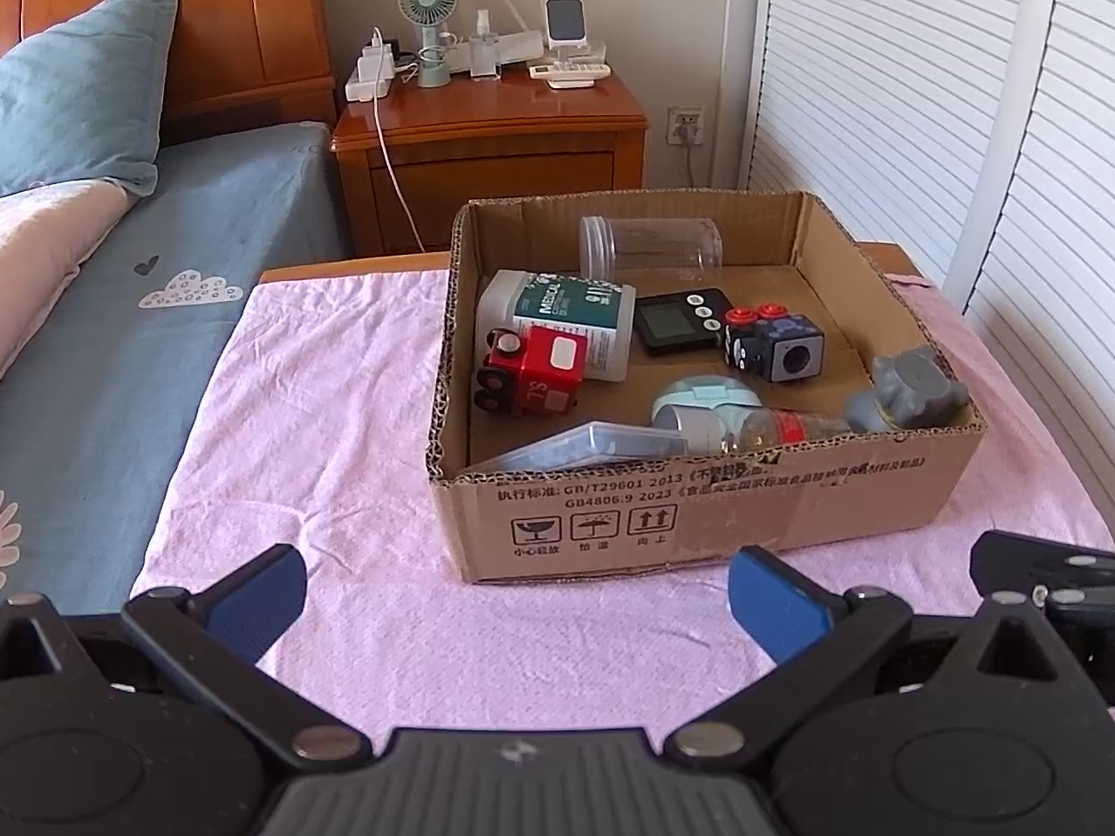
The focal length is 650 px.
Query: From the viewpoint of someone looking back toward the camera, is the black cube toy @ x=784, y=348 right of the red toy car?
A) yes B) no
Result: B
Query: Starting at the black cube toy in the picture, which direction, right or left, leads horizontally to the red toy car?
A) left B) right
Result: A
